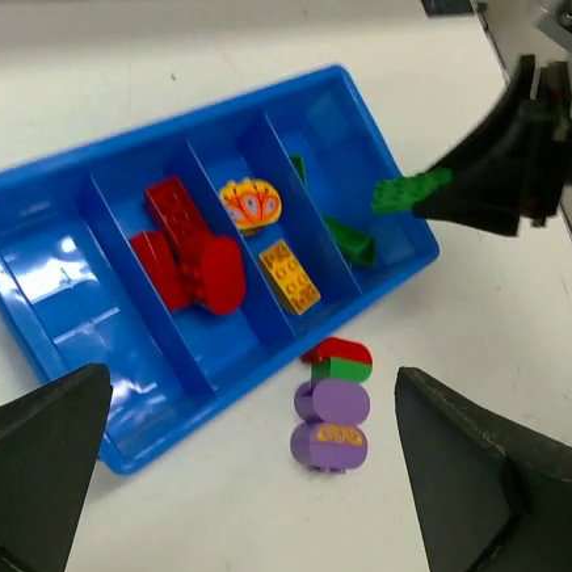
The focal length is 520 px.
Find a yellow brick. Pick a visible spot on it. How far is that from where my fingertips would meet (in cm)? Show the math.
Where the fingertips would meet: pixel (249, 378), depth ≈ 14.9 cm
Yellow brick: pixel (294, 287), depth ≈ 46.4 cm
Forward = object depth - fingertip depth = 46.4 - 14.9 = 31.5 cm
Right of the fingertips ≈ 2.9 cm
Down from the fingertips ≈ -4.5 cm
Total distance = sqrt(forward^2 + right^2 + down^2) = sqrt(31.5^2 + 2.9^2 + (-4.5)^2) = 32.0 cm
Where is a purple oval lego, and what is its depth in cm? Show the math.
Location: (335, 400)
Edges: (295, 398), (369, 404)
Size in the image = sqrt((369 - 295)^2 + (404 - 398)^2) = 74 px
Physical size ≈ 6.9 cm
Distance from the camera = focal length * physical size / size in the image = 520 * 6.9 / 74 = 48.5 cm
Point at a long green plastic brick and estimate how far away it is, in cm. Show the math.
Location: (396, 196)
Edges: (373, 199), (443, 186)
Size in the image = sqrt((443 - 373)^2 + (199 - 186)^2) = 71 px
Physical size ≈ 5.6 cm
Distance from the camera = focal length * physical size / size in the image = 520 * 5.6 / 71 = 41.0 cm
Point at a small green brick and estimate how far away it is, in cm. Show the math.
Location: (335, 367)
Edges: (311, 368), (370, 372)
Size in the image = sqrt((370 - 311)^2 + (372 - 368)^2) = 59 px
Physical size ≈ 5.5 cm
Distance from the camera = focal length * physical size / size in the image = 520 * 5.5 / 59 = 48.5 cm
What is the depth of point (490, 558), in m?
0.085
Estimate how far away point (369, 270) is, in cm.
52.2
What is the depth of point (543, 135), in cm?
32.4
